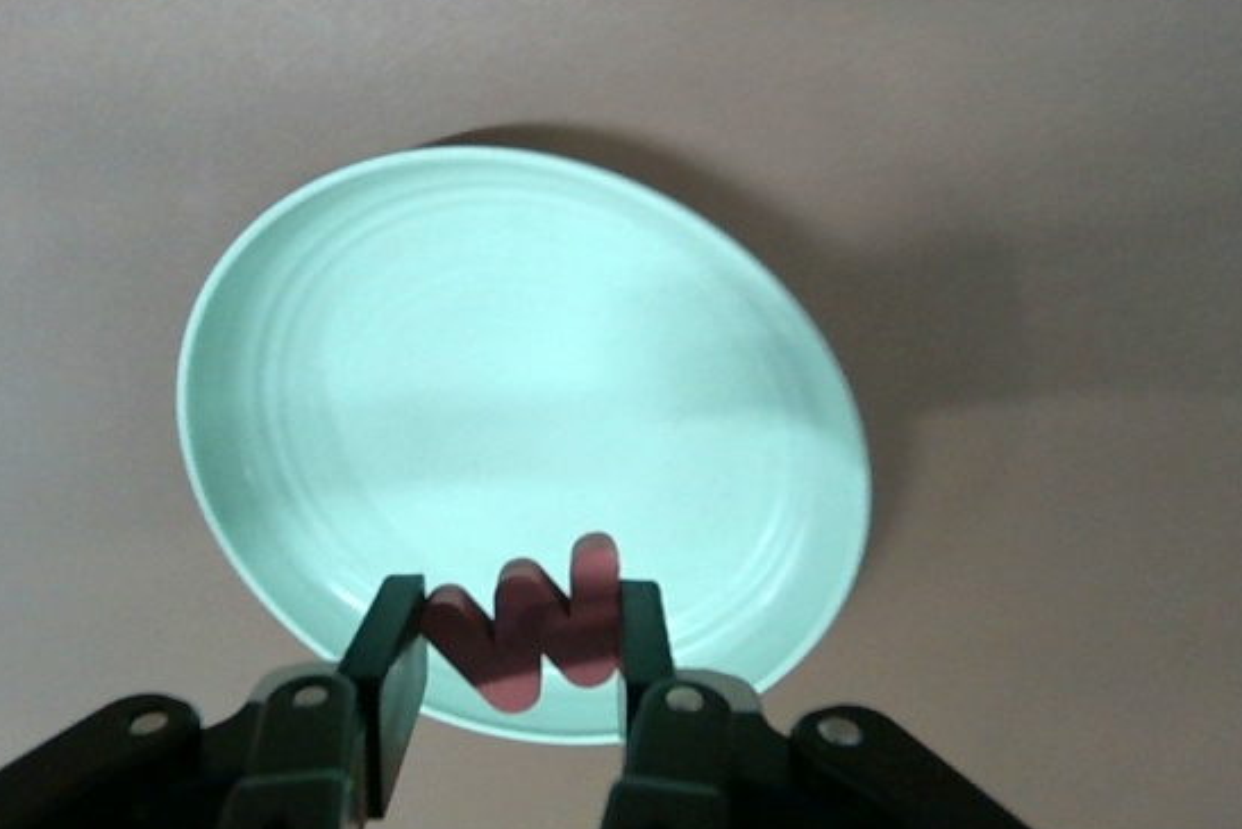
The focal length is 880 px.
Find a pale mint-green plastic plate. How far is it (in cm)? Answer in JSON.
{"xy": [468, 357], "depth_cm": 26.0}
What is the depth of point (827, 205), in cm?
22.5
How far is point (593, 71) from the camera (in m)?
0.222
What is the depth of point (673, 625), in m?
0.285
